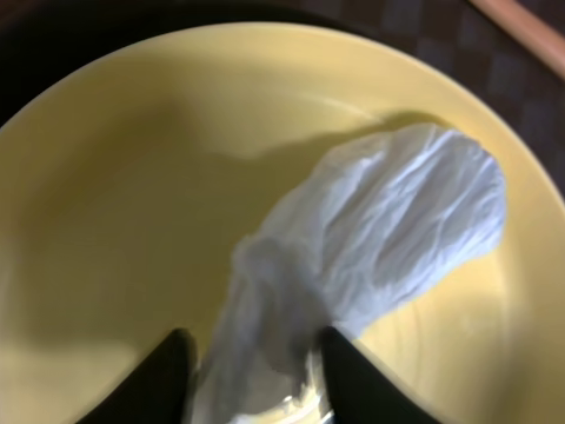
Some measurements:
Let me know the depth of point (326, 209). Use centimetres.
about 9.7 cm
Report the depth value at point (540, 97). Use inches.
about 5.1 in
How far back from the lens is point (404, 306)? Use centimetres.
about 12.4 cm
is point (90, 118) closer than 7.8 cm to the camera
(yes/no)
no
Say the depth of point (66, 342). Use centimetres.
about 11.1 cm
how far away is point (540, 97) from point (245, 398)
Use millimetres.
about 128 mm
